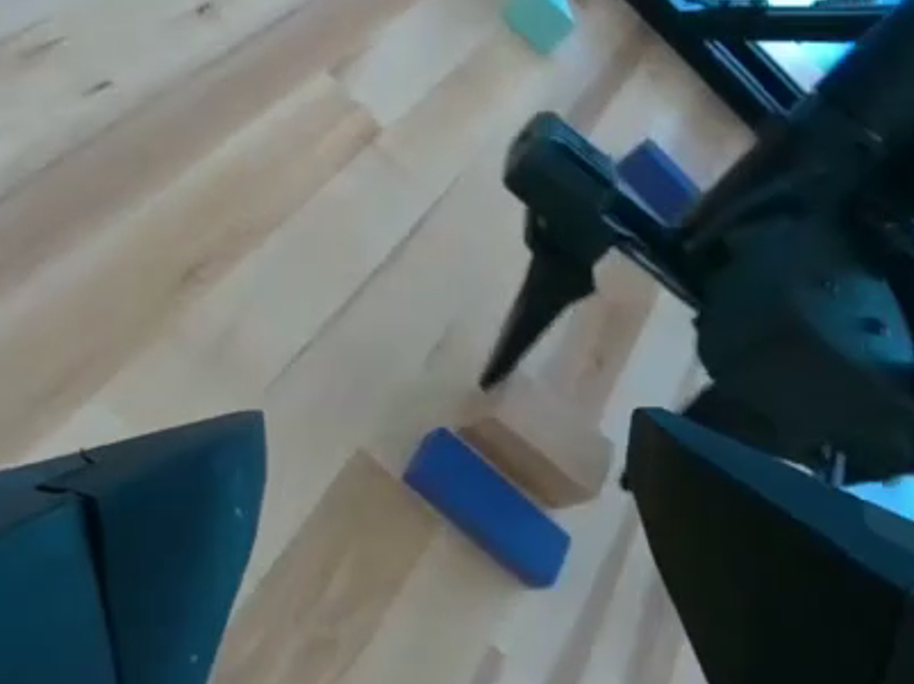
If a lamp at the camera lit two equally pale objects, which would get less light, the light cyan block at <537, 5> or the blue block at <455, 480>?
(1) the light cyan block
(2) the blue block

1

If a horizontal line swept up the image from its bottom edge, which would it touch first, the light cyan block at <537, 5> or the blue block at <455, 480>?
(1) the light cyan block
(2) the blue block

2

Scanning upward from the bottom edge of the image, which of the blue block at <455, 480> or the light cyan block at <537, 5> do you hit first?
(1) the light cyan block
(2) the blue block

2

